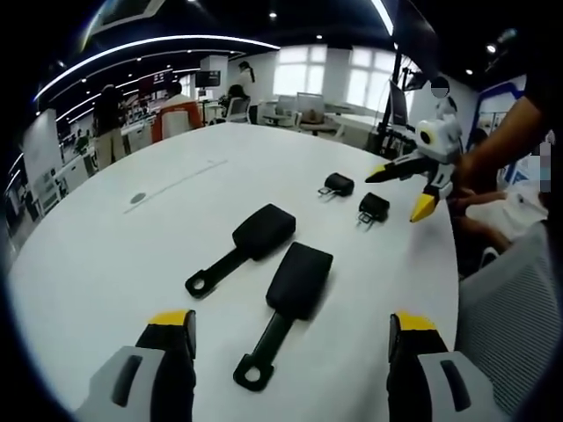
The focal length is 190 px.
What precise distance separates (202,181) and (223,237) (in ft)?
0.641

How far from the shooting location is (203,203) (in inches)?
11.82

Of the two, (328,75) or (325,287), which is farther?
(328,75)

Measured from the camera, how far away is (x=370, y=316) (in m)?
0.168

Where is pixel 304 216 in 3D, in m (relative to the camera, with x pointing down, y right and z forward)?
(-0.017, 0.023, 0.291)

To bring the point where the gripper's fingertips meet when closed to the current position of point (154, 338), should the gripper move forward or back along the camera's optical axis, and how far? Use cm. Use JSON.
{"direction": "back", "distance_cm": 5.6}

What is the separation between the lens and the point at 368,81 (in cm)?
298.7

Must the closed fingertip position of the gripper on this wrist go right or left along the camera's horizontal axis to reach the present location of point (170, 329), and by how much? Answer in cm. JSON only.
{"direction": "left", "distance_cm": 6.3}

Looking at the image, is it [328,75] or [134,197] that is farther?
[328,75]

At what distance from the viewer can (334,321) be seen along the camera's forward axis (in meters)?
0.164

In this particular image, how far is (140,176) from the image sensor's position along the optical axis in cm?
38.7

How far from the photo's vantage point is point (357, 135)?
2261mm

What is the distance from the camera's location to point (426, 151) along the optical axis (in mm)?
242

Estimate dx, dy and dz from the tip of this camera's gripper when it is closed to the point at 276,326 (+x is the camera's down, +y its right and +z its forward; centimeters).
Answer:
(3.1, -1.6, 3.6)

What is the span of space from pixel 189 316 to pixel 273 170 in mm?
382

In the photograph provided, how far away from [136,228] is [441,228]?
581mm

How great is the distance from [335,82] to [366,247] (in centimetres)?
478.7

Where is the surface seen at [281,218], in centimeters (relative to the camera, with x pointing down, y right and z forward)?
(-1.1, -1.2, 23.6)

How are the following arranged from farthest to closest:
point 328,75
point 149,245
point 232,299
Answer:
point 328,75, point 149,245, point 232,299

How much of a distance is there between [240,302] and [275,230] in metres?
0.093

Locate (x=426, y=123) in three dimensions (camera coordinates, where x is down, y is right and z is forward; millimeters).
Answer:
(-169, 220, 208)

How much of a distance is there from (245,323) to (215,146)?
60.6 centimetres

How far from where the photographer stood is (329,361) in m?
0.132

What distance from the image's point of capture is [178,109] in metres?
1.756

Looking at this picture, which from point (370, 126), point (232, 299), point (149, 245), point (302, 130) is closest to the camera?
point (232, 299)

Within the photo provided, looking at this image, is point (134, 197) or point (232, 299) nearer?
point (232, 299)

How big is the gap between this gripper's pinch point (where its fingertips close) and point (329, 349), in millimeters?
67
